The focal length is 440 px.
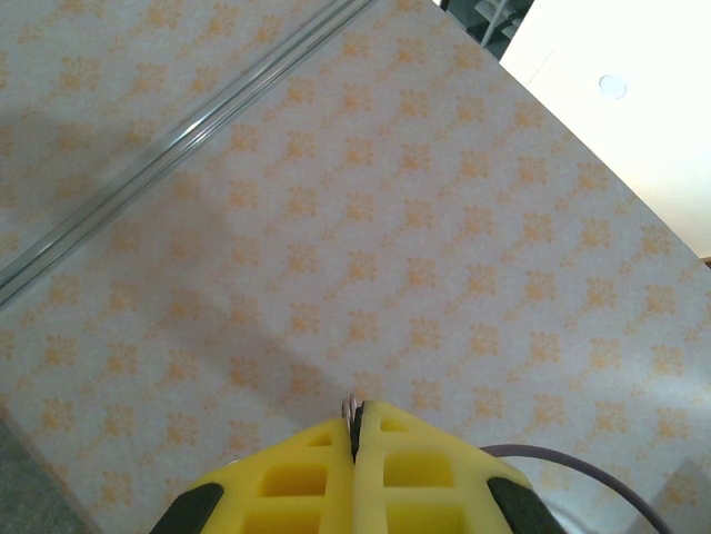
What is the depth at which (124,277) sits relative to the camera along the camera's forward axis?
68.1cm

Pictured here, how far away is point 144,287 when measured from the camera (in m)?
0.680

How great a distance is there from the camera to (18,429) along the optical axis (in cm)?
64.9

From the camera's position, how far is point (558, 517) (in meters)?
0.649

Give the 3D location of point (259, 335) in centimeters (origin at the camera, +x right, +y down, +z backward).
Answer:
(-14.0, 10.4, -67.5)

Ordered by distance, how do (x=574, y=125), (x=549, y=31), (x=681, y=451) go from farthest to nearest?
(x=574, y=125)
(x=549, y=31)
(x=681, y=451)

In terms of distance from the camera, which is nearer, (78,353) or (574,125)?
(78,353)

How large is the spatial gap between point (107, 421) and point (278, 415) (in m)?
0.258

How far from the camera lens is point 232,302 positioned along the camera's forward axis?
2.233 feet

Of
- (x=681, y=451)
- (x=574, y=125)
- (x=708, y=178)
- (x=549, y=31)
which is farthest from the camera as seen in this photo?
(x=574, y=125)

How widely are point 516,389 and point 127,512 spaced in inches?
23.95

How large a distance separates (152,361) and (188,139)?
0.350 m

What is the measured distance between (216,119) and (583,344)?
2.235 feet

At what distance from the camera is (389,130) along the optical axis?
0.719 metres

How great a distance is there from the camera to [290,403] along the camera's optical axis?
0.662 meters

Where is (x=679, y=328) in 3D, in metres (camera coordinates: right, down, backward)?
(0.514, 0.095, -0.675)

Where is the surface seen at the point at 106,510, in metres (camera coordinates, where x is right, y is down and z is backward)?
(-0.359, 0.355, -0.636)

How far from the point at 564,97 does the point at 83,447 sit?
8.085 ft

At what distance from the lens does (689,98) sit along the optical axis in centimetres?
178.1

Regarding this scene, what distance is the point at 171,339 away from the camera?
671mm

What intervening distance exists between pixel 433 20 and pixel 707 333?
67.2 centimetres

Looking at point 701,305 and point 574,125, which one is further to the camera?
point 574,125

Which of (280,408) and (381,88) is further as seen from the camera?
(381,88)
